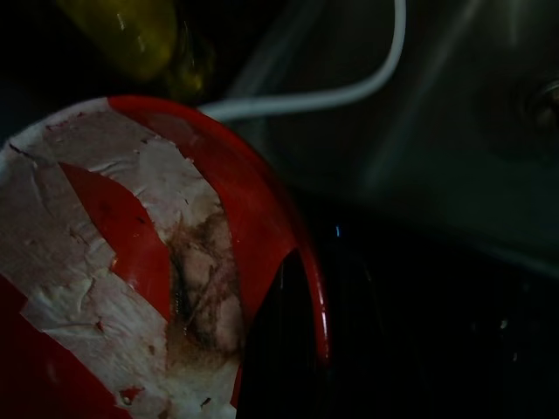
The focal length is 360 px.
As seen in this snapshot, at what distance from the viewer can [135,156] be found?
0.120m

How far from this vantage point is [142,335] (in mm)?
135

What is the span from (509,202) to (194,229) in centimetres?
35.0

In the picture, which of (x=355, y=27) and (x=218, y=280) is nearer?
(x=218, y=280)

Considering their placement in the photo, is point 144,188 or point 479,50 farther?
point 479,50

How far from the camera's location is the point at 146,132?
0.107 m

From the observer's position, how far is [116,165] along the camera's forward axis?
0.406 feet

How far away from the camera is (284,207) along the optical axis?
8.8 centimetres

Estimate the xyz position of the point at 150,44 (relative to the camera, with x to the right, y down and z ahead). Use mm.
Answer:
(-108, -134, 289)

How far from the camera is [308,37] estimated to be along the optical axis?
33.5 cm

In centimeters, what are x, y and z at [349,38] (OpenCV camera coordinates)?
(6.8, -17.1, 35.9)

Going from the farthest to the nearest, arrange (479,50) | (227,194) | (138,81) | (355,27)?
(479,50) > (355,27) > (138,81) > (227,194)

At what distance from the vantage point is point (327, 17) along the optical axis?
13.46 inches

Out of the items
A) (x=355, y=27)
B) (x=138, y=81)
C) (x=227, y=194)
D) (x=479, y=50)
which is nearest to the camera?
(x=227, y=194)

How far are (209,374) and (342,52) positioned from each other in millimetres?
326

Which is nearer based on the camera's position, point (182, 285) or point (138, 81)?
point (182, 285)

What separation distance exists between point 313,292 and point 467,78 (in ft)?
1.500

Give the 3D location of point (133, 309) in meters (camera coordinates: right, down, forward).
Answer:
(-0.058, 0.040, 0.137)

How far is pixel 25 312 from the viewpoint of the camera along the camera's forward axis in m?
0.130

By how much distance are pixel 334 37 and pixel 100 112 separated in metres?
0.303

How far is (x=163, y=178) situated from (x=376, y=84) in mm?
277

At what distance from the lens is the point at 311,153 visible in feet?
1.095

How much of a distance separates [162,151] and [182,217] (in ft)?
0.095
